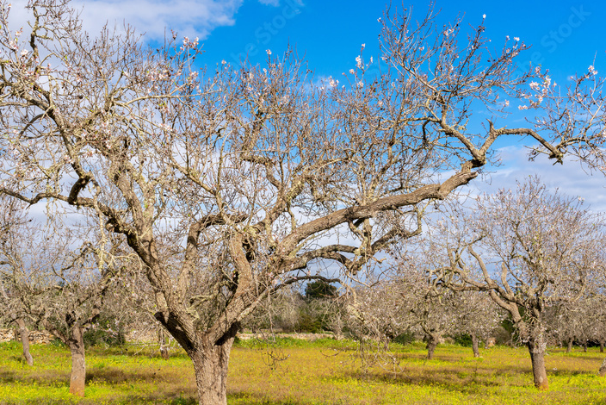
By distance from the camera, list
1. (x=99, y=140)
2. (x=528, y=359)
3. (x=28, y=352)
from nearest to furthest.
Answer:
(x=99, y=140) < (x=28, y=352) < (x=528, y=359)

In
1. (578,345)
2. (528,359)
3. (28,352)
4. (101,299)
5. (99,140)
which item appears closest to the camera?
(99,140)

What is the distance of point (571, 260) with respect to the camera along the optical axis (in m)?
24.8

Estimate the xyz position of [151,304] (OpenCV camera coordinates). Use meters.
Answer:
(-3.39, 2.28, 11.34)

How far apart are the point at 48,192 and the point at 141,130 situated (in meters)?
2.04

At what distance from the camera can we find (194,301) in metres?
11.5

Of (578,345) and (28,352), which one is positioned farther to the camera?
(578,345)

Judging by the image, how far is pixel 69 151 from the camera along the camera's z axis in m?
8.98

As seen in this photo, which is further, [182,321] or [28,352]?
[28,352]

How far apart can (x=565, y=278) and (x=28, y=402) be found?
24.2 m

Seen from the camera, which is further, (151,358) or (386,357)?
(151,358)

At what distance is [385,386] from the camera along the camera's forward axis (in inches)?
948

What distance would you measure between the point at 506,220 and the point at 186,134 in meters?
20.0

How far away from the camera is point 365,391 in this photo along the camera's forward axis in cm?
2200

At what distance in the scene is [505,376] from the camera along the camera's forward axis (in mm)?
28805

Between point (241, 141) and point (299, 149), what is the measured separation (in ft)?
5.07

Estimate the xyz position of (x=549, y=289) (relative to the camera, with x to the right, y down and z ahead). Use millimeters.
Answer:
(12334, 4377, 25355)

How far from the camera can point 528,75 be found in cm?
1106

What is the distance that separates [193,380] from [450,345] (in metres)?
44.0

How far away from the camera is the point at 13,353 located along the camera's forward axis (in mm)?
34664

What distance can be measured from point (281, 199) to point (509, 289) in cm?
1773

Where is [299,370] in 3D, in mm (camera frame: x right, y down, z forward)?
(-219, 9705, 29085)

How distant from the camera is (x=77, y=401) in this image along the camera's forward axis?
17688 millimetres
